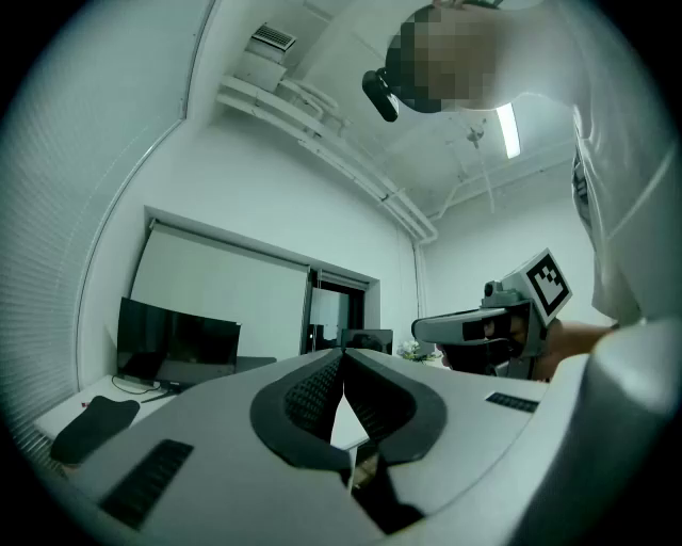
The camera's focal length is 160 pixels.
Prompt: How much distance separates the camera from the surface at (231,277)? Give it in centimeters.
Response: Approx. 106.9 cm.

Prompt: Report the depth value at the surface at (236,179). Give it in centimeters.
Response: Approx. 108.3 cm.

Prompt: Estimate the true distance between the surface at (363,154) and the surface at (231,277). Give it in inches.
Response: Approx. 86.3 in.

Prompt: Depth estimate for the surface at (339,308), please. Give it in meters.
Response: Approx. 1.844 m.

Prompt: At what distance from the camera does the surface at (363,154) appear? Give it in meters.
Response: Approx. 1.921 m.

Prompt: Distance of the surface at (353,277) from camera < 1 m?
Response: No.

